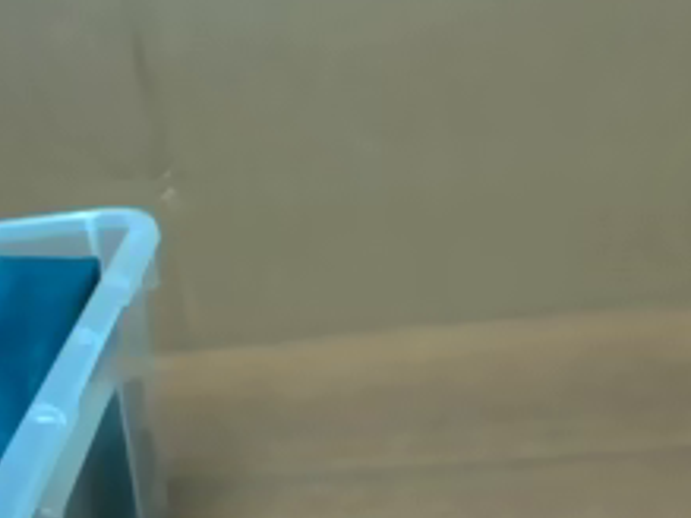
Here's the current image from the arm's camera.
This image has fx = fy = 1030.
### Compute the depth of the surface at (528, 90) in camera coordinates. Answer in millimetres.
The camera sees the surface at (528, 90) at a depth of 609 millimetres.

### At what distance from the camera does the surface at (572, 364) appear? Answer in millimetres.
In this image, the depth of the surface at (572, 364) is roughly 575 millimetres.

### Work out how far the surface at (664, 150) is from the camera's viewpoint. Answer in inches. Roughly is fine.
Looking through the camera, the surface at (664, 150) is about 24 inches away.

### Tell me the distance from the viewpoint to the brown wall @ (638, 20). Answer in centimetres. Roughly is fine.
The brown wall @ (638, 20) has a depth from the camera of 60 centimetres.

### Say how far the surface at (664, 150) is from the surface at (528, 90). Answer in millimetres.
The surface at (664, 150) and the surface at (528, 90) sit about 91 millimetres from each other.

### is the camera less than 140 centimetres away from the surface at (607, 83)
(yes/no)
yes

